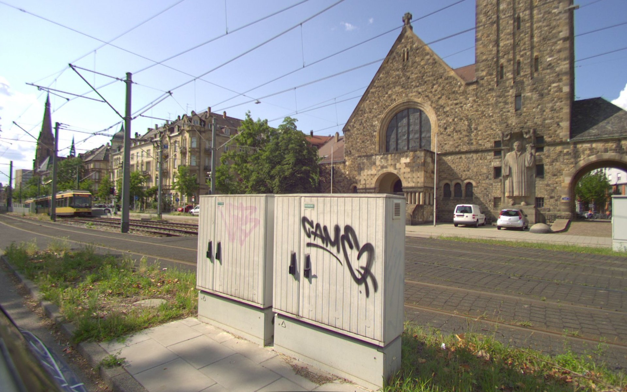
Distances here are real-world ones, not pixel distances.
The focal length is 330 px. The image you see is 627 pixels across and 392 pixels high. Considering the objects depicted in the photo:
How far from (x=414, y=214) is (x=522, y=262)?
20.4 meters

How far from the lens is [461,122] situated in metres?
31.4

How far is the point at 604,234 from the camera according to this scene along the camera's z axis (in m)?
20.7

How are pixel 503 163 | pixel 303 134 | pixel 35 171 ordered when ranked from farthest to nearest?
pixel 35 171 > pixel 303 134 > pixel 503 163

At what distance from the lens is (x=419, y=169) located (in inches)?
1195

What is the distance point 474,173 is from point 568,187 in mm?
6998

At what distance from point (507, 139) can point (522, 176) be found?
337cm

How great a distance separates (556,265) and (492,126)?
83.0 ft

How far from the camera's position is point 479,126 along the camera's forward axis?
30.4 m

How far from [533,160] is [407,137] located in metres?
12.2

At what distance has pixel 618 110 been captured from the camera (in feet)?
83.7

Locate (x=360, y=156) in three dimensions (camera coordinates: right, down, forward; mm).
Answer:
(5542, -3961, 34807)

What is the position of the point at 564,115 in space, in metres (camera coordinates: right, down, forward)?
(20.54, -6.19, 26.14)

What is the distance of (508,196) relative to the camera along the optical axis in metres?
28.4

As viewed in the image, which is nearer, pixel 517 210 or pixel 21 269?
pixel 21 269

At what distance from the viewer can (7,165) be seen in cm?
4569

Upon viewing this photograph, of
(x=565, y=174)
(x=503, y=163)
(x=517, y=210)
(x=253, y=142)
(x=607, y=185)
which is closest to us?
(x=517, y=210)

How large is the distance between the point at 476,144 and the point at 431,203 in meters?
6.64

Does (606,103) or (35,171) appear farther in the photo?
(35,171)

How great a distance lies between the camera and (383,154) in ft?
108

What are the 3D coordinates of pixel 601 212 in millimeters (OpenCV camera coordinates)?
(70927, 4198, 79065)

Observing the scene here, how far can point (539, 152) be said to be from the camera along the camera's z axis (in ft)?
89.4

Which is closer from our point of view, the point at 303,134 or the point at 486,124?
the point at 486,124
